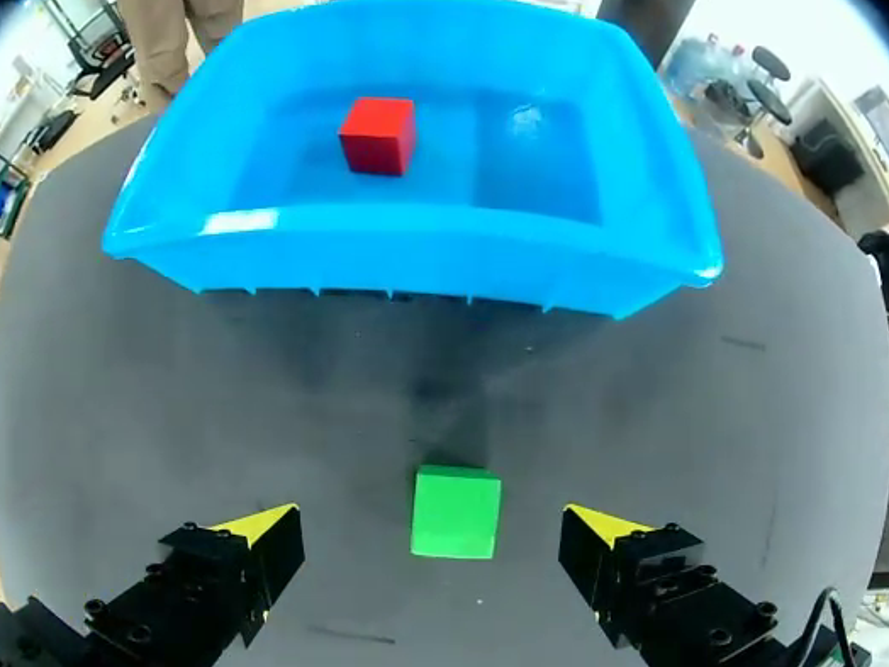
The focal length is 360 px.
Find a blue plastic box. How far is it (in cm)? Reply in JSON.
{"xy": [411, 263], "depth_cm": 11.9}
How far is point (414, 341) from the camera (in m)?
0.153
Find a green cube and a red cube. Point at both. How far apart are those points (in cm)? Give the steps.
Green cube: pixel (455, 510), depth ≈ 11.8 cm
Red cube: pixel (377, 133), depth ≈ 12.9 cm
Offset in the image plane ≈ 15.9 cm
Depth offset = 12.9 − 11.8 = 1.1 cm
Straight-line distance = √(offset in the image plane² + depth offset²) = √(15.9² + 1.1²) = 15.9 cm
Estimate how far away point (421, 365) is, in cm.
15.2
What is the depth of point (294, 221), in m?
0.085
